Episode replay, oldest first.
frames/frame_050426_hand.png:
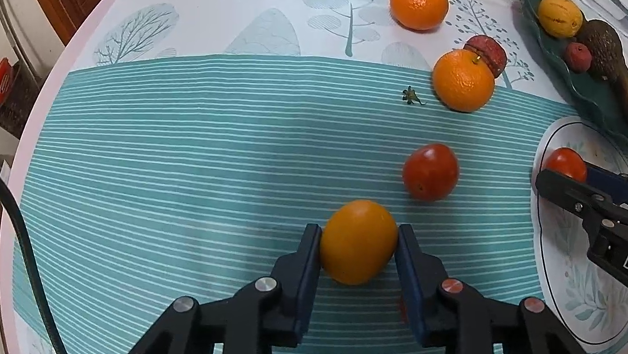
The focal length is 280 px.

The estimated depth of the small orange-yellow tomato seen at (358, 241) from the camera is 10 cm.
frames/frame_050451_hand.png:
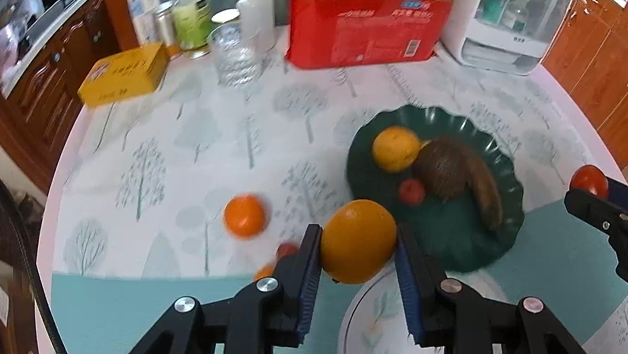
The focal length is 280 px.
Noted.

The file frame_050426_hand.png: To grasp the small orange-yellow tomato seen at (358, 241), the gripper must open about 4 cm.
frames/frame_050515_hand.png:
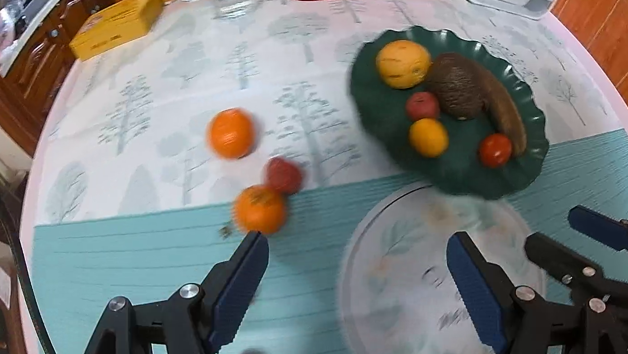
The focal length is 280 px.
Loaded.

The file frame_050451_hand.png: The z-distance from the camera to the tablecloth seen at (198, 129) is 35 cm.
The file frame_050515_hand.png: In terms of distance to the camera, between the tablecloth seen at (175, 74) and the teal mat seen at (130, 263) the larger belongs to the tablecloth.
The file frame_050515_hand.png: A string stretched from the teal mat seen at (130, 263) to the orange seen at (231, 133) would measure 16 cm.
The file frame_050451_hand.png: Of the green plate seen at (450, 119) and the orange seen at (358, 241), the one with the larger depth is the green plate.
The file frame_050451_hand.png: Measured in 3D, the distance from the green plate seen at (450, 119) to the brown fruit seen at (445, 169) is 13 cm.
